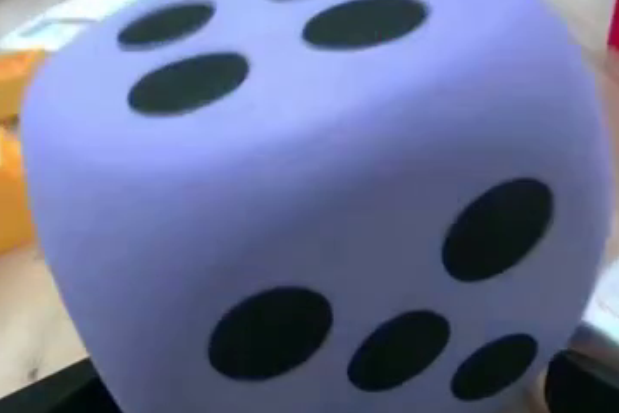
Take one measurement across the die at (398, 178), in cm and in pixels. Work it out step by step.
Physical span ≈ 7.0 cm
Edge pixels: (73, 319), (596, 94)
Span in the image = √((596 - 73)² + (319 - 94)²) = 569 px
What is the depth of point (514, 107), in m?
0.06
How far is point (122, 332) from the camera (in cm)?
6.4
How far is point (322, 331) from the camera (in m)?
0.07
